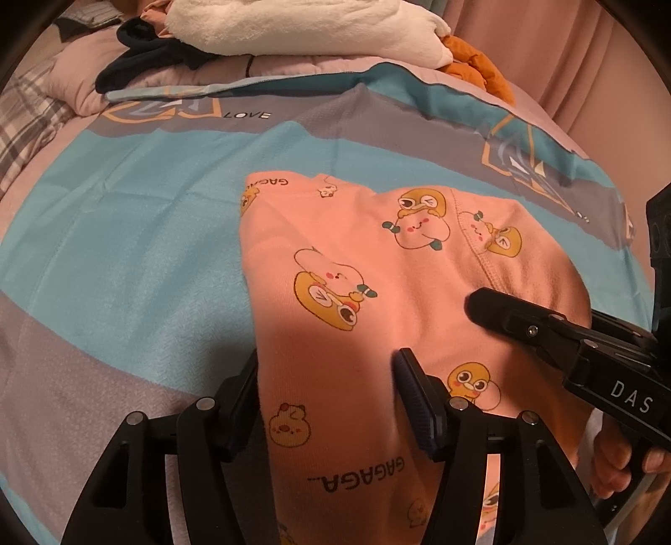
Q1. If you stretched a string from the spot at pixel (292,349) straight to the spot at pixel (247,392), how long would it be? Tell me briefly.
A1. approx 2.2 cm

Q2. For this photo, is the spot at pixel (357,423) or the spot at pixel (178,246) closer to the camera? Tell me briefly.
A2. The spot at pixel (357,423) is nearer the lens.

Q3. How much depth separates the spot at pixel (453,407) from the spot at pixel (138,254)? Tell me briefly.
A3. My estimate is 6.1 cm.

Q4. Is the spot at pixel (247,392) in excess of 5 cm from the lens? Answer yes or no.
A4. Yes

Q5. Tell me the distance from the camera to the spot at pixel (292,349). Tell me briefly.
A5. Close to 8.5 cm.

